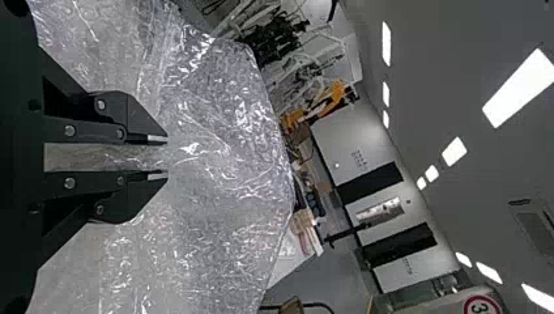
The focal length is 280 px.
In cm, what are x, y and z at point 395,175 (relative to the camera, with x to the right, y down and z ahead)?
(393.7, 70.2, 980.6)

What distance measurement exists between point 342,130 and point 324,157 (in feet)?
3.920

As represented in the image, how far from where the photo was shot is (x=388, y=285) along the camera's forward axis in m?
9.246

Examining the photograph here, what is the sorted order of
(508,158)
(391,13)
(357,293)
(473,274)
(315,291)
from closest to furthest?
(508,158) → (315,291) → (391,13) → (357,293) → (473,274)

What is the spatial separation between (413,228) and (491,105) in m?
7.361

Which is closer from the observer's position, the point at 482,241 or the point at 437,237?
the point at 482,241

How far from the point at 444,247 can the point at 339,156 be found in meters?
4.460

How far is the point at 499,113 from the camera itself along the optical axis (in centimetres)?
287.5

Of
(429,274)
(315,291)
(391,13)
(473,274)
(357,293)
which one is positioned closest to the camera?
(315,291)

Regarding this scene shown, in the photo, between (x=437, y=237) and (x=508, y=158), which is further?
(x=437, y=237)

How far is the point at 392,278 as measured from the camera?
9.257m

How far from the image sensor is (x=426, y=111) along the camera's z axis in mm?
5246

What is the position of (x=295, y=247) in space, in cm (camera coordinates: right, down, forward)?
(7.5, 47.7, 146.8)

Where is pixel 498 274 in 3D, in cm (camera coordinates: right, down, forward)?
(417.7, 228.0, 541.7)

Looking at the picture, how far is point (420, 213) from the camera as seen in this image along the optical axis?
9.354 meters

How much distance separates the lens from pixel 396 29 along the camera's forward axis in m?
4.761

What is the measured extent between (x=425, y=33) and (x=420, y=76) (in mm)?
1054

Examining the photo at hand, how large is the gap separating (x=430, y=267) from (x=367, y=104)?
18.912ft

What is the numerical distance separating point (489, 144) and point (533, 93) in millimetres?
1385

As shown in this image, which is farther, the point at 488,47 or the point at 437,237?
the point at 437,237

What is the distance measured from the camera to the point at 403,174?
31.954ft

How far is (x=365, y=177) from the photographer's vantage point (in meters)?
10.129

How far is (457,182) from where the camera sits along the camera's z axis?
531.4 cm
